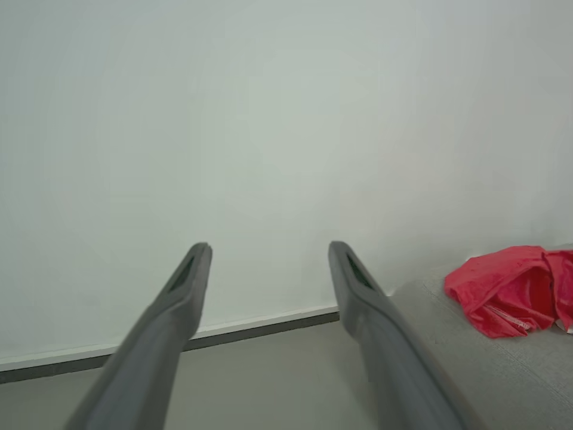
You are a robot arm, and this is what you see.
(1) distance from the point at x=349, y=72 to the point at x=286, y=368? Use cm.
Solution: 71.3
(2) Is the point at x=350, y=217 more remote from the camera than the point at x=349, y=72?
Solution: yes
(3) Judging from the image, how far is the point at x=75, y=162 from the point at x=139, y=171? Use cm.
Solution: 10.5
